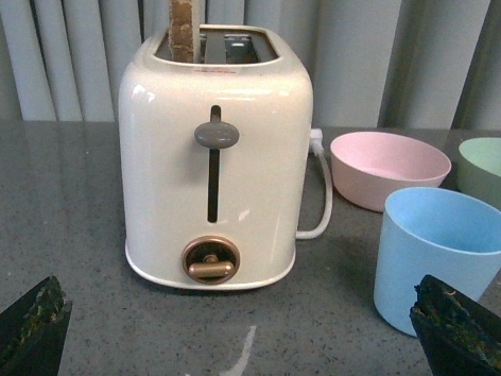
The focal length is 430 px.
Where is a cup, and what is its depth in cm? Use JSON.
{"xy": [442, 234], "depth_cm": 30.5}
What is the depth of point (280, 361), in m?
0.269
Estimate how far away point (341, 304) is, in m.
0.314
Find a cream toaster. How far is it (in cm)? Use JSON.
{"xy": [214, 129], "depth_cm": 22.8}
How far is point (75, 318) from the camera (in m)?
0.300
